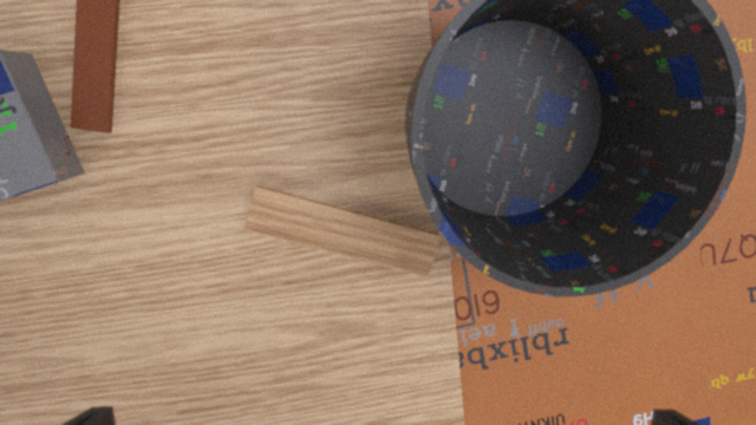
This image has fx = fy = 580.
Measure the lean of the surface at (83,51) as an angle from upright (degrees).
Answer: 90
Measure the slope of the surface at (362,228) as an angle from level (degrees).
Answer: 0
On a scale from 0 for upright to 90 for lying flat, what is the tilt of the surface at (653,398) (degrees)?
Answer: 90
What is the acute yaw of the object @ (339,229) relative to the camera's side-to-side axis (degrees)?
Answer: 16
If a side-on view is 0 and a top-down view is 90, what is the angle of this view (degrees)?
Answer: 77
